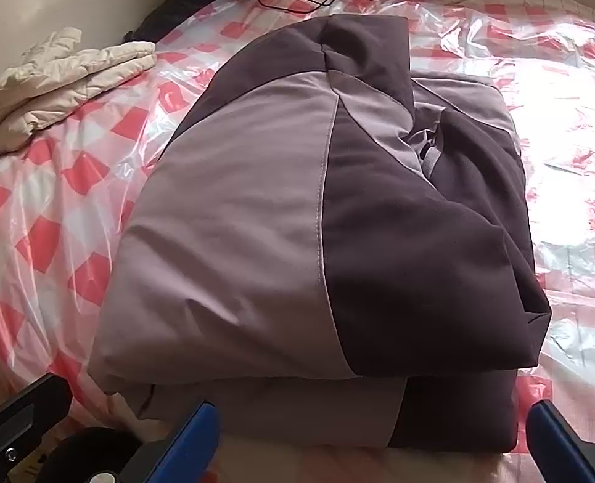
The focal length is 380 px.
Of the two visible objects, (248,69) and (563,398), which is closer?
(563,398)

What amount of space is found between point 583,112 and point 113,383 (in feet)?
2.212

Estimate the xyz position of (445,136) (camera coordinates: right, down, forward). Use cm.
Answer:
(10.6, -8.1, 26.2)

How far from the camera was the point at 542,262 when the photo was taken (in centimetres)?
28.4

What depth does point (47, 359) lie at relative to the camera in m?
0.314

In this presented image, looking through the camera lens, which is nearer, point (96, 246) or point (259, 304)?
point (259, 304)

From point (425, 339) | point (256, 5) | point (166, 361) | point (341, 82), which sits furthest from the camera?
point (256, 5)

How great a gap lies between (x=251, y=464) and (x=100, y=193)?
0.361 meters

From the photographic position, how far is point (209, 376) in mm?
188

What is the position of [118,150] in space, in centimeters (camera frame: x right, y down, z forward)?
(-25.0, -13.1, 47.7)

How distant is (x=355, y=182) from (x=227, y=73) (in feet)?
0.601

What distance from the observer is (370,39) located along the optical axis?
269mm

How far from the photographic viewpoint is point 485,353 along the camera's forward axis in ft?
0.448

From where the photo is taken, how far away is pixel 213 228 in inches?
7.89

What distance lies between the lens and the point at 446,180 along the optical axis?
0.759 ft

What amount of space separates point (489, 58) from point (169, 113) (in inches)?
23.56

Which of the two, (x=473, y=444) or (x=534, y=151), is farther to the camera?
(x=534, y=151)

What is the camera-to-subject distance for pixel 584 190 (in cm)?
33.4

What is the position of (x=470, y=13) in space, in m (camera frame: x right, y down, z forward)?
(0.385, -0.588, 0.754)

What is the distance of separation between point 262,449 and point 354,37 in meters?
0.309

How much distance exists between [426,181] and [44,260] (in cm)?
41.2

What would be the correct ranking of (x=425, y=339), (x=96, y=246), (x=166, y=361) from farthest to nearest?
(x=96, y=246) > (x=166, y=361) > (x=425, y=339)

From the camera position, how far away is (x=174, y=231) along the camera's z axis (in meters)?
0.212
